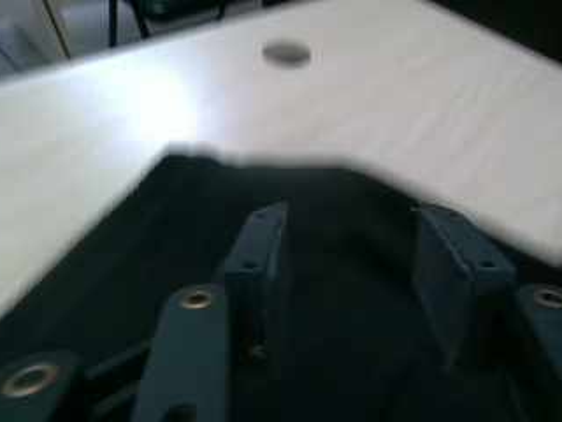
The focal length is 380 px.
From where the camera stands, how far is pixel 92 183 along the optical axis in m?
0.27

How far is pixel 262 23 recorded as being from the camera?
0.43 meters

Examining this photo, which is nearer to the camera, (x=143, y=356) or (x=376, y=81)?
(x=143, y=356)

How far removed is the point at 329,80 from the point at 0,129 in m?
0.27

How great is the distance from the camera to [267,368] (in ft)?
0.26

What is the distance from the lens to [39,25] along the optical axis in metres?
1.29

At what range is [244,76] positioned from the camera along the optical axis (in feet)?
1.19

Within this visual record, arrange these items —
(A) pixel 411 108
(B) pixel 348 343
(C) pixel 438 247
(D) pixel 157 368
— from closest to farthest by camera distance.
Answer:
(D) pixel 157 368 < (C) pixel 438 247 < (B) pixel 348 343 < (A) pixel 411 108

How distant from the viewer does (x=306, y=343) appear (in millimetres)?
204

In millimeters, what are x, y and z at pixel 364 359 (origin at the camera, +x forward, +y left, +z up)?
(197, -44, -78)

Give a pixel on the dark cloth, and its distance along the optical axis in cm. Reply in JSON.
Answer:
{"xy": [120, 264], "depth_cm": 23.1}

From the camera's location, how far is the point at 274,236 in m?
0.09

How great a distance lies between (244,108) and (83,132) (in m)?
0.12

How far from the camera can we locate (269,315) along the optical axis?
77 mm

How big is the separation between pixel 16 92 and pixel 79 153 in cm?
9.7

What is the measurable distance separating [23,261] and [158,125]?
135 mm

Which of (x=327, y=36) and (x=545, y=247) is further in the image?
(x=327, y=36)

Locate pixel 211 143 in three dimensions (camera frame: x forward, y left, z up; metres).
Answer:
(0.300, 0.053, 0.052)
